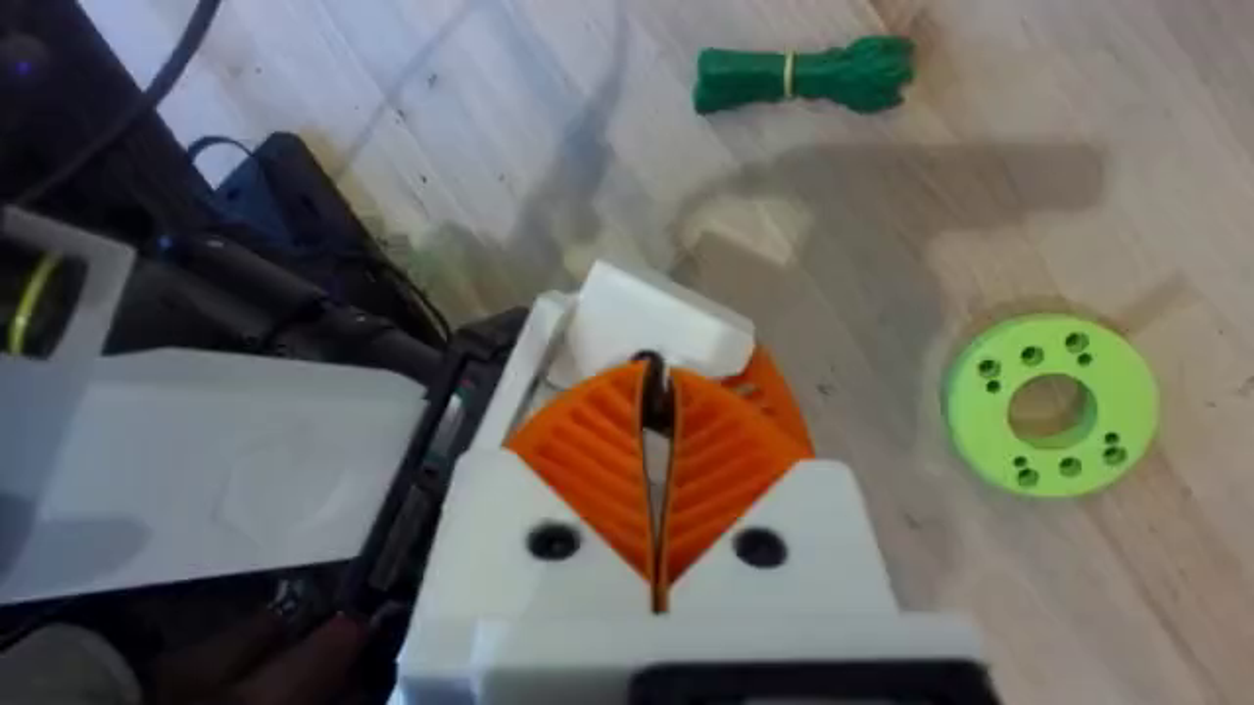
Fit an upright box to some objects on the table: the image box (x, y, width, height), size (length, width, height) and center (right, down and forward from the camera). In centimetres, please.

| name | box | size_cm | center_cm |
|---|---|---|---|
| green bundled cord | [694, 35, 219, 79] | [9.4, 3.0, 2.5] | [8.0, -12.6, 32.9] |
| lime green plastic ring | [944, 315, 214, 182] | [8.9, 8.6, 1.8] | [19.8, 2.4, 33.9] |

